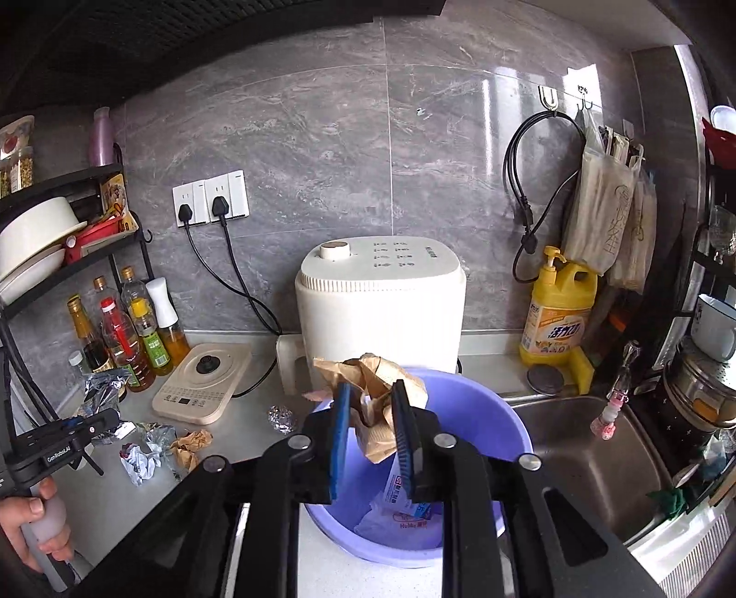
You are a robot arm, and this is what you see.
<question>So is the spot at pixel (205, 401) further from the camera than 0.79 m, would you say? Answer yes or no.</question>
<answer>No.</answer>
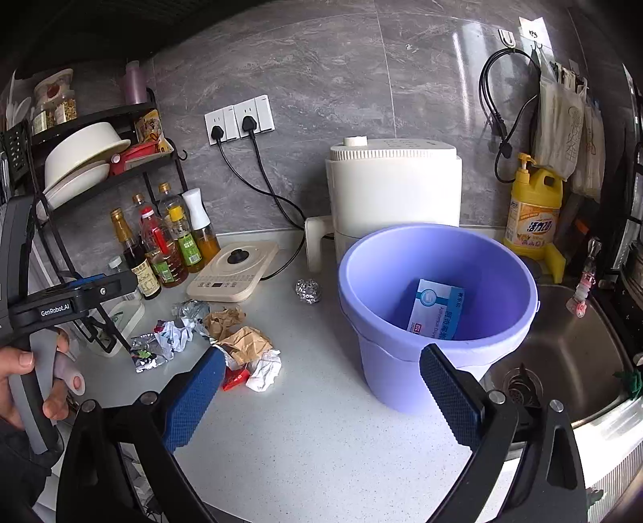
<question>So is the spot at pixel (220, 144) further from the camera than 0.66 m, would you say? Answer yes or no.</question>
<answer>No.</answer>
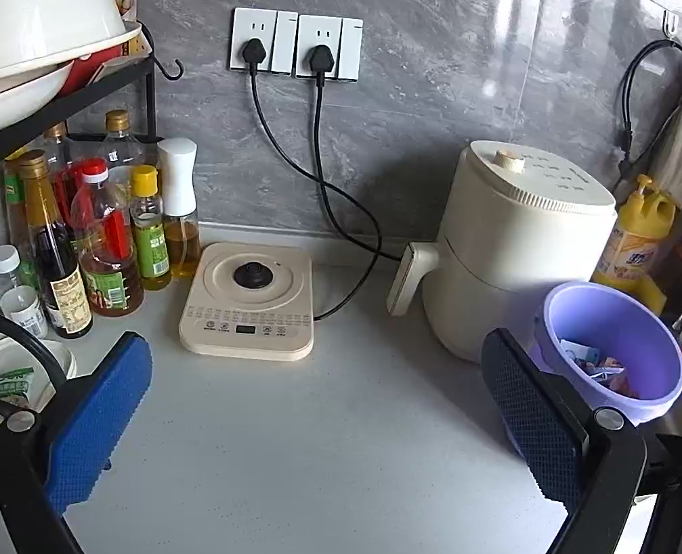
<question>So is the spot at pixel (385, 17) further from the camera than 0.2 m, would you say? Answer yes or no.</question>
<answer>Yes.</answer>
